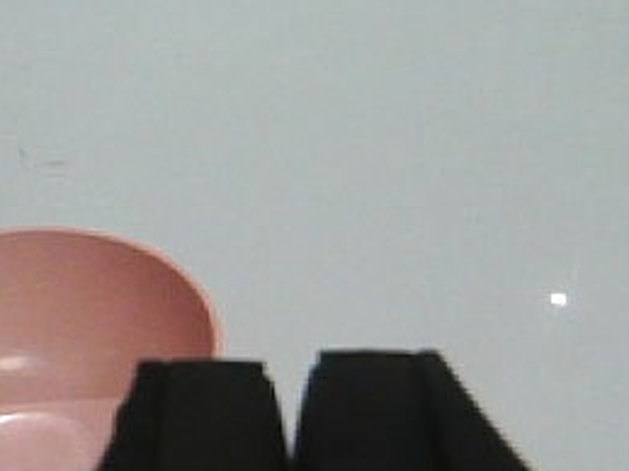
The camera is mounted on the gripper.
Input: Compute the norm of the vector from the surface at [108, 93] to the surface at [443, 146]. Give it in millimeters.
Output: Approximately 188 millimeters.
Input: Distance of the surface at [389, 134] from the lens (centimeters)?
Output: Approximately 63.2 centimeters.
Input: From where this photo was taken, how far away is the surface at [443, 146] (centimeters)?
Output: Approximately 62.5 centimeters.
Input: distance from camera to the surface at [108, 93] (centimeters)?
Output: Approximately 65.7 centimeters.
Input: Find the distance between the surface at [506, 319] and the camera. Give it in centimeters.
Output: Approximately 50.9 centimeters.
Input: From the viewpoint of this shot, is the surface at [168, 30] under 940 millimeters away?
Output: Yes.
